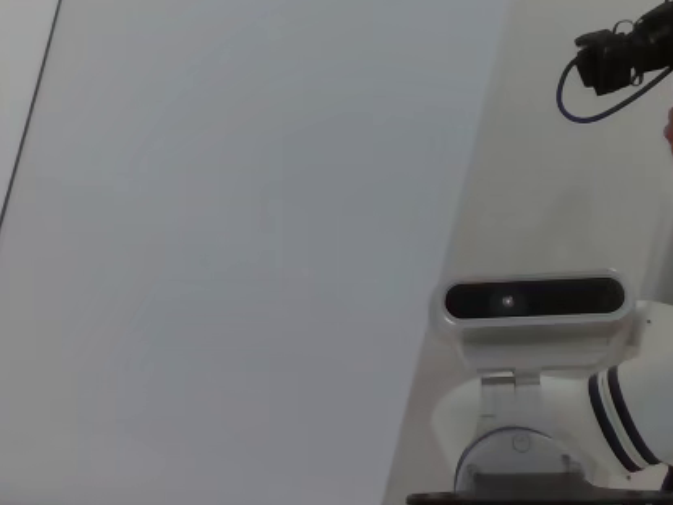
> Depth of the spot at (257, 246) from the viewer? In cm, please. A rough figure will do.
Approximately 88 centimeters.
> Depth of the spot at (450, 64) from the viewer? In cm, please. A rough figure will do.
Approximately 89 centimeters.
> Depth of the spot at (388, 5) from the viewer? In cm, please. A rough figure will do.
Approximately 89 centimeters.
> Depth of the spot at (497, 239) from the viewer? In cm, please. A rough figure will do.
Approximately 166 centimeters.
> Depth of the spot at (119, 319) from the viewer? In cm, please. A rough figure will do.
Approximately 87 centimeters.
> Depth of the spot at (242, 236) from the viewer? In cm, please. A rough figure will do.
Approximately 88 centimeters.
